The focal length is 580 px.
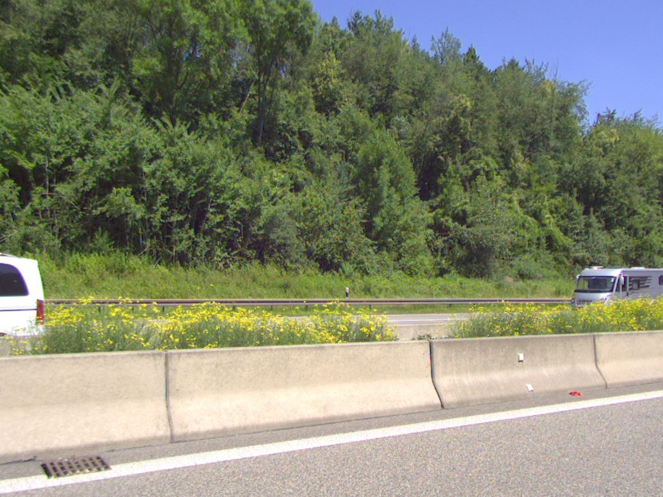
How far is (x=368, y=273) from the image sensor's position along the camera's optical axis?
128 ft

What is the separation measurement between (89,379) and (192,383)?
3.25ft

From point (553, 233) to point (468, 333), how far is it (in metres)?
49.8

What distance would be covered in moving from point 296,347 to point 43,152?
28.7m

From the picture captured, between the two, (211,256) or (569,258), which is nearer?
(211,256)

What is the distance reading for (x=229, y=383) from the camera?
5.90 metres

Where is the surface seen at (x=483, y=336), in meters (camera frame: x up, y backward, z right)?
(-1.17, -8.14, 2.08)

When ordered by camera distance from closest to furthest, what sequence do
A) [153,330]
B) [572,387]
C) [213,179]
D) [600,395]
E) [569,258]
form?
[153,330] < [600,395] < [572,387] < [213,179] < [569,258]

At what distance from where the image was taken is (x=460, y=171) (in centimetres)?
5913

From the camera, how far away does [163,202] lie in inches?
1369

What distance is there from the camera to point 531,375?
8.50 meters

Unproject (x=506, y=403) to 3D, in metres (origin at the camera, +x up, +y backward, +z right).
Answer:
(-1.93, -7.63, 2.26)

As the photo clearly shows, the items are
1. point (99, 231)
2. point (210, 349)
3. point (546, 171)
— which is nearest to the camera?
point (210, 349)

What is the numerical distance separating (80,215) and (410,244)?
2389 centimetres

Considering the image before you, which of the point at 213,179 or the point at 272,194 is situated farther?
the point at 272,194

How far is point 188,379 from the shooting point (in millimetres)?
5605

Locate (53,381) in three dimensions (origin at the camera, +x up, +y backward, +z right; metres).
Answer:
(-1.11, -4.87, -2.44)

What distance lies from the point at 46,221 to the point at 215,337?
89.8 ft

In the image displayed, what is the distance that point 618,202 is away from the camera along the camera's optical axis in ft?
212

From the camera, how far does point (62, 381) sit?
195 inches

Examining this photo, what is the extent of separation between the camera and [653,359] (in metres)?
10.5

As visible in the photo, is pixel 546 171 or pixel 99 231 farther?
pixel 546 171

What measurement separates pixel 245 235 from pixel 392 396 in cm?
3030
